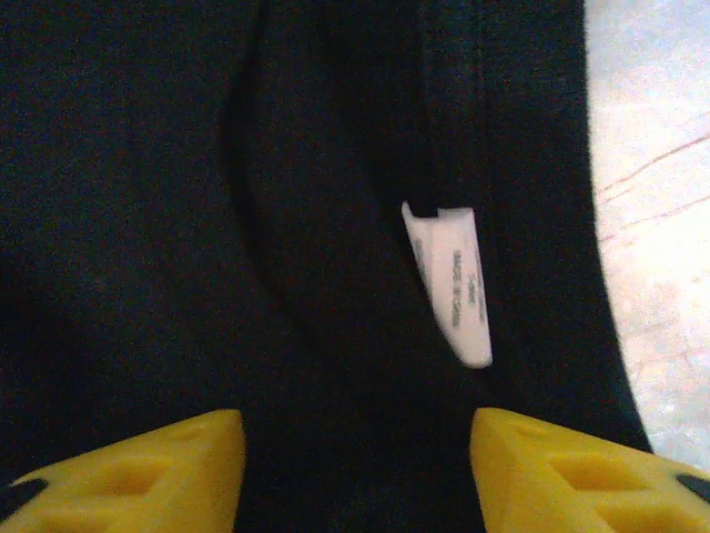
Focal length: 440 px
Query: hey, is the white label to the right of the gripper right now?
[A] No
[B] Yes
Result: [B]
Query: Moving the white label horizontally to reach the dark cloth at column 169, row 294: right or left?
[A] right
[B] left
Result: [B]
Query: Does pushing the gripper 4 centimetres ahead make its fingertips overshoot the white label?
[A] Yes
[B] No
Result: [A]
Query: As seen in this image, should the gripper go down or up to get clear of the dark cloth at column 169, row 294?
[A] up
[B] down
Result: [B]
